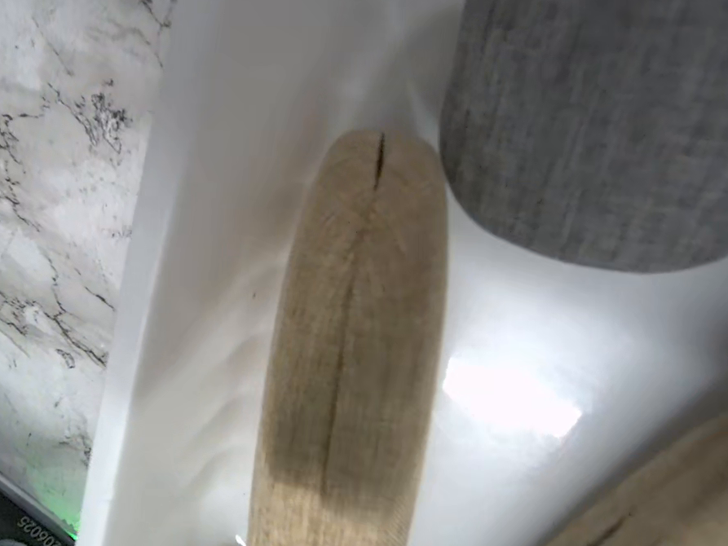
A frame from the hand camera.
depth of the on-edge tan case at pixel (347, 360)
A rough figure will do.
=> 4 inches
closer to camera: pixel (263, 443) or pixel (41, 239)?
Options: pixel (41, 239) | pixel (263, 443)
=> pixel (263, 443)
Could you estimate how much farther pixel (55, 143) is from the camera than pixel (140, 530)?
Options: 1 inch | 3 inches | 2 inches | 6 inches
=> 2 inches
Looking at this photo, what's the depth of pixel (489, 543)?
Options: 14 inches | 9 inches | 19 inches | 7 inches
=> 7 inches
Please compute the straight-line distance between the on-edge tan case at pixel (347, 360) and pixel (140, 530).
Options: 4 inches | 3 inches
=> 3 inches
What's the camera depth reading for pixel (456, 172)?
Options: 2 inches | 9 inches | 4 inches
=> 4 inches
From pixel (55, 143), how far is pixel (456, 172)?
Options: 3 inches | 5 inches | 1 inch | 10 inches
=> 5 inches
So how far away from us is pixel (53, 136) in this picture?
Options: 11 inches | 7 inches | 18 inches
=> 7 inches
